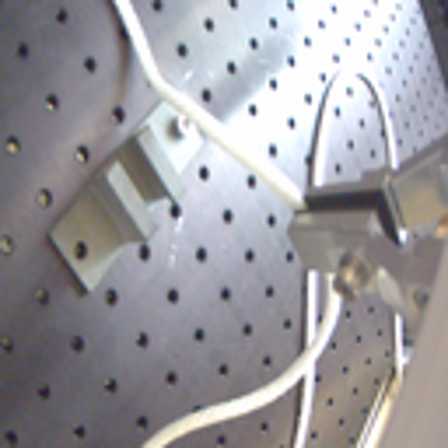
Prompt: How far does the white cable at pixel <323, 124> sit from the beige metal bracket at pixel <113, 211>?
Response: 16.3 cm.

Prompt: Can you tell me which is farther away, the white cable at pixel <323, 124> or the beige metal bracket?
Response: The white cable.

